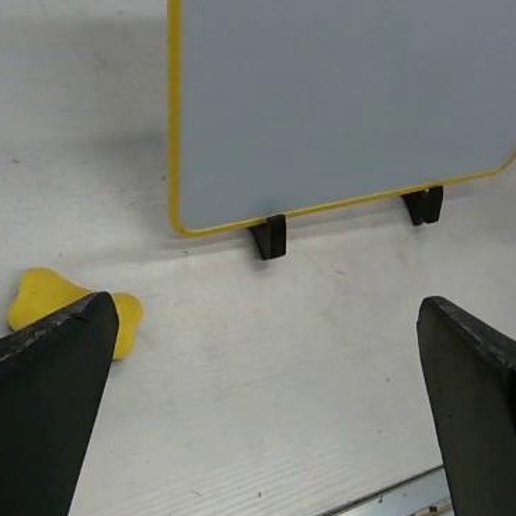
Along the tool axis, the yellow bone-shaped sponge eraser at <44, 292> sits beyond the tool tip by 98 mm.
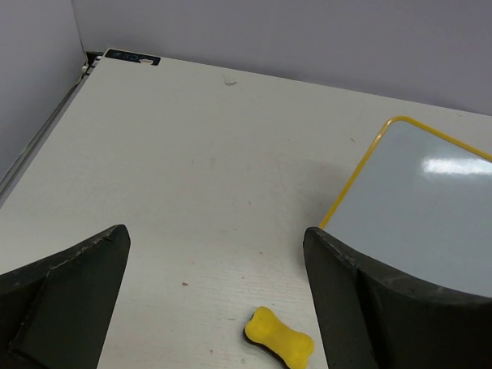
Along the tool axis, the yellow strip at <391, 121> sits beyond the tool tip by 233 mm.
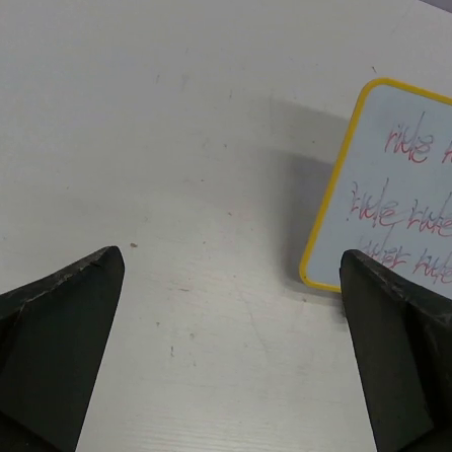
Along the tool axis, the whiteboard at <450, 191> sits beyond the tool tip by 182 mm.
